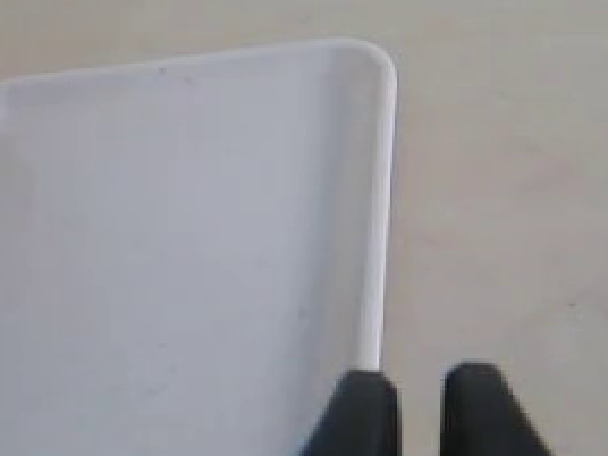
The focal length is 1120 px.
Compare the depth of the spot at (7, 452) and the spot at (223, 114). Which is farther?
spot at (223, 114)
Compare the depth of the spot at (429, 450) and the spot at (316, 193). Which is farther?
spot at (316, 193)
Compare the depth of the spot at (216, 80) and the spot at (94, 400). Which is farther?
spot at (216, 80)
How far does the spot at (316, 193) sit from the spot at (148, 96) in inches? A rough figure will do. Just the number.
4
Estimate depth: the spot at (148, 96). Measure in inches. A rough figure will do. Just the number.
19
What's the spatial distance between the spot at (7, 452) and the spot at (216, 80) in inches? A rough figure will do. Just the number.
7
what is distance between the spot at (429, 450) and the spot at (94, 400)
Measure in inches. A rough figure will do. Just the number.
4
